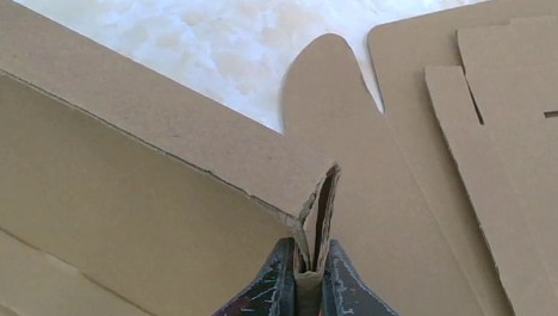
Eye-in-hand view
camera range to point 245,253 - 17 cm.
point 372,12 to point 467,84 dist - 8 cm.
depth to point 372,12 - 33 cm.
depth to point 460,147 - 27 cm.
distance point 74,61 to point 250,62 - 18 cm.
